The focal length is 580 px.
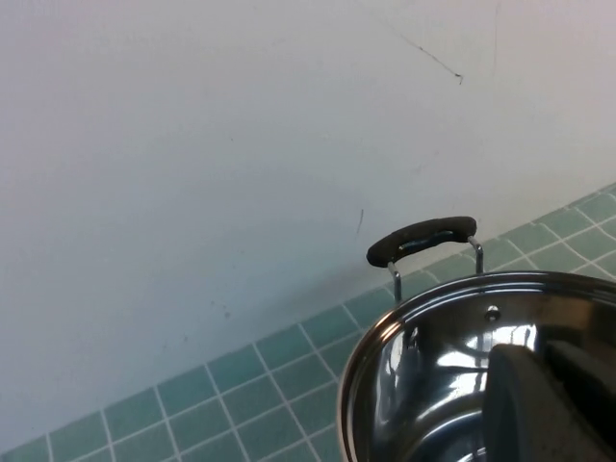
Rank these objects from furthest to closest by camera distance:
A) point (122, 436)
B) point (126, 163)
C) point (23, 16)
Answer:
point (122, 436) → point (126, 163) → point (23, 16)

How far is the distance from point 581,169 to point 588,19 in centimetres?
16.3

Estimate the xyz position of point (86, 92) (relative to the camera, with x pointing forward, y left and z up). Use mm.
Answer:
(395, 147, 99)

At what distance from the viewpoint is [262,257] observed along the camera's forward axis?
1.739 ft

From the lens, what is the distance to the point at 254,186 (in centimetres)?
48.8

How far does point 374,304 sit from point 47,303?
0.313 meters

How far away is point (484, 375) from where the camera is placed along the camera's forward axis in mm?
433

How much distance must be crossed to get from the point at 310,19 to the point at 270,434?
33.7 cm

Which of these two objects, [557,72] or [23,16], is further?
[557,72]

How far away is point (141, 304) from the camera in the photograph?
506 millimetres

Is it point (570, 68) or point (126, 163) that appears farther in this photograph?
point (570, 68)

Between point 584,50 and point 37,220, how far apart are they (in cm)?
49.9

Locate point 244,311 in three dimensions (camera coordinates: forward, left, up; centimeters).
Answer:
(55.6, 5.7, -7.0)

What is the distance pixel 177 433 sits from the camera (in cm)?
51.7

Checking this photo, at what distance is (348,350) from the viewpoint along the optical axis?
563 mm

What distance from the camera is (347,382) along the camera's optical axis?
1.199 ft

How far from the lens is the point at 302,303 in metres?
0.578

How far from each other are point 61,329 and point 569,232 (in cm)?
51.9

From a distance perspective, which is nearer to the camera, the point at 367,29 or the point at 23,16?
the point at 23,16

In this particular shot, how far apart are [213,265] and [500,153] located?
0.299 meters

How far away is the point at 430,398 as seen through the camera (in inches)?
16.67

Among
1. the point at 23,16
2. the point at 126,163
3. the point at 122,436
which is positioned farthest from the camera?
the point at 122,436

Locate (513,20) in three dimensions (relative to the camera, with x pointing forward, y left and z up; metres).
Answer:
(0.502, -0.179, 0.187)
